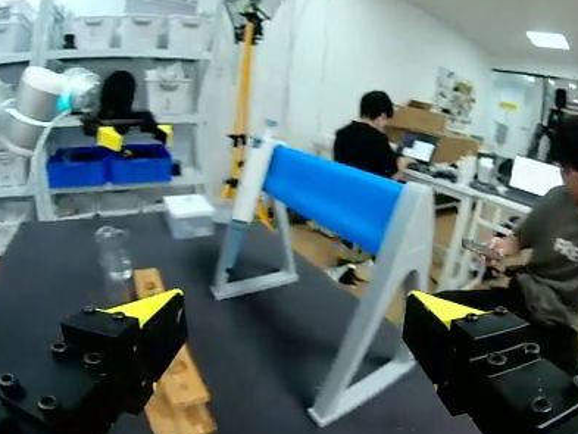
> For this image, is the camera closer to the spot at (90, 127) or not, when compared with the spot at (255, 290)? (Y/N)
Y
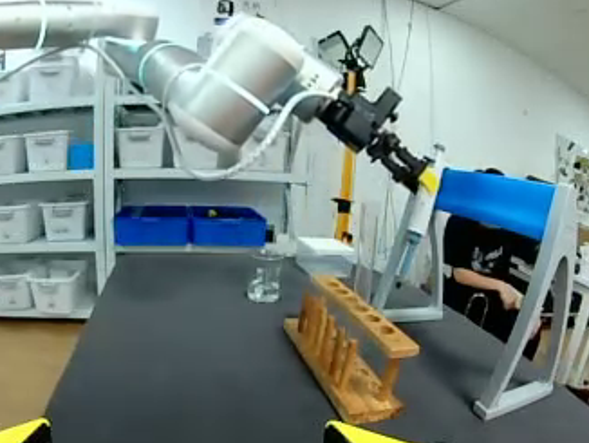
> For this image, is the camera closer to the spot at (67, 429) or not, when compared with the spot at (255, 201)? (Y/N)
Y
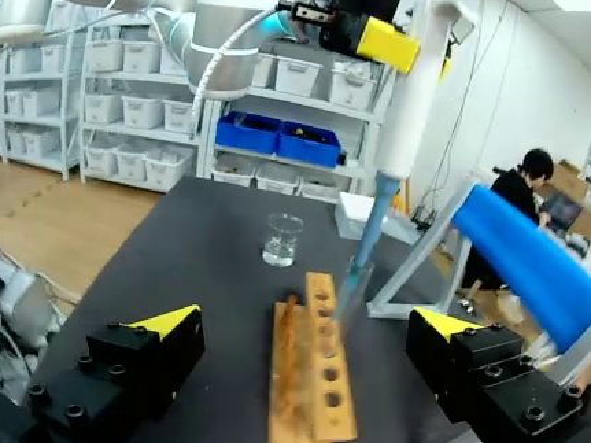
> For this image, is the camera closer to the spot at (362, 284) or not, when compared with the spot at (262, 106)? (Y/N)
Y
